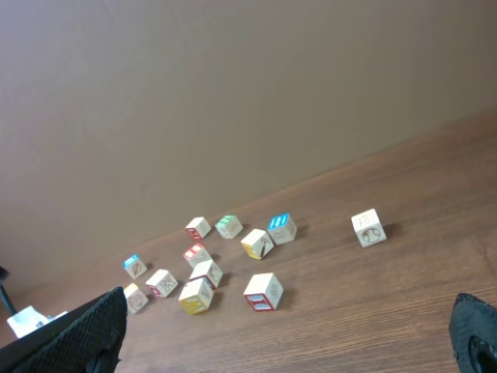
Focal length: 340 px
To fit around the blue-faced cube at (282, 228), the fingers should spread 0.04 m.
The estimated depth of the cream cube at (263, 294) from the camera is 0.36 m.
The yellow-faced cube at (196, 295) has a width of 0.04 m.
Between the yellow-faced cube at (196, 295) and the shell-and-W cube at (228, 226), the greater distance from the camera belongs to the shell-and-W cube.
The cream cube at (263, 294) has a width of 0.04 m.
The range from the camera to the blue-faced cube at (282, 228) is 0.47 m.
